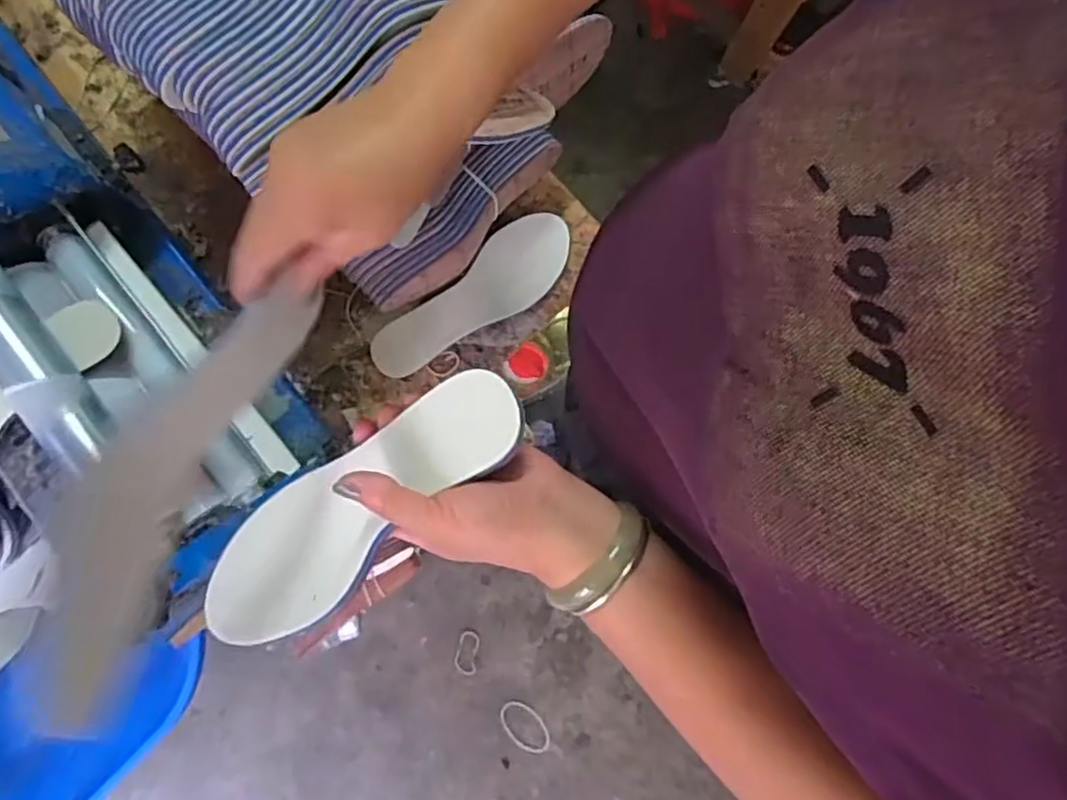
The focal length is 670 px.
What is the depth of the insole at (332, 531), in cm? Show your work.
Edge pixels: (208, 633), (502, 379)
True span ≈ 23.1 cm
Span in pixels = sqrt((502 - 208)^2 + (633 - 379)^2) = 389 px
Distance from the camera = focal length * true span / span in pixels = 670 * 23.1 / 389 = 39.8 cm
